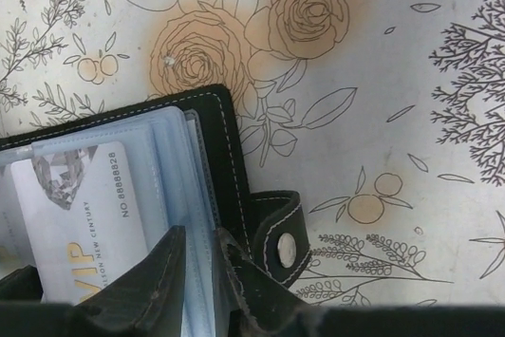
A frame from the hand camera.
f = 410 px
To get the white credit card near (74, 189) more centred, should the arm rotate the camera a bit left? yes
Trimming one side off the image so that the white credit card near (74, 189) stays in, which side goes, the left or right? right
